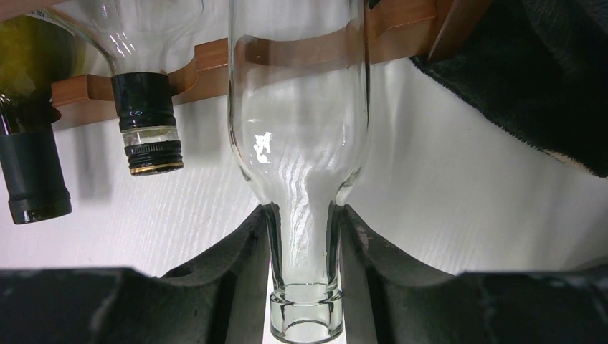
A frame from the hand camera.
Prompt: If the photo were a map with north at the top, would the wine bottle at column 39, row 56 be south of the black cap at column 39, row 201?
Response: No

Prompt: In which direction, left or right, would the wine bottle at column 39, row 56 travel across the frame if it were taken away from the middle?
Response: Left

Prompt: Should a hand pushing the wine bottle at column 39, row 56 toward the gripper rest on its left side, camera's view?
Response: Yes

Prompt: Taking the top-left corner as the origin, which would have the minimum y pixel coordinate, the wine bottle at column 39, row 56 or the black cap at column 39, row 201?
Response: The wine bottle

